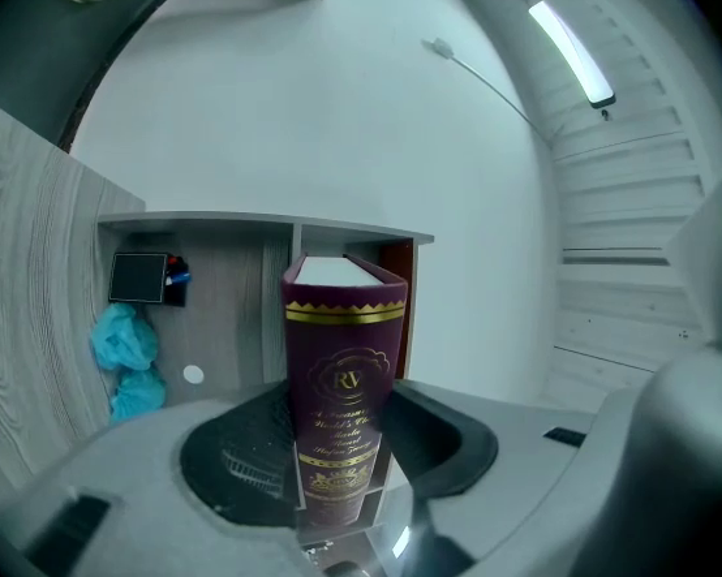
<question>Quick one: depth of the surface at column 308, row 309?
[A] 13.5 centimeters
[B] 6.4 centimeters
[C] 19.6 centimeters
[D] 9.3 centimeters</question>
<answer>B</answer>
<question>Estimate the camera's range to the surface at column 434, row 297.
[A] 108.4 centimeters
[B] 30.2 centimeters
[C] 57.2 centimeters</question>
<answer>C</answer>
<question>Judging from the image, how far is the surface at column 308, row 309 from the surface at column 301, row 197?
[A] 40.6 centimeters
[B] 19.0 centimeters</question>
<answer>A</answer>
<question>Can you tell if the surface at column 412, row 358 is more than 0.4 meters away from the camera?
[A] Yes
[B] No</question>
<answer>A</answer>
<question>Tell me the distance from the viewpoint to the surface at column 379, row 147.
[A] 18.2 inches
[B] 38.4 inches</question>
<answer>A</answer>
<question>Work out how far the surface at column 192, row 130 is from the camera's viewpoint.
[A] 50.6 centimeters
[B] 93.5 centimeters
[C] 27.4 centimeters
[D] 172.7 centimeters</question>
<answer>C</answer>
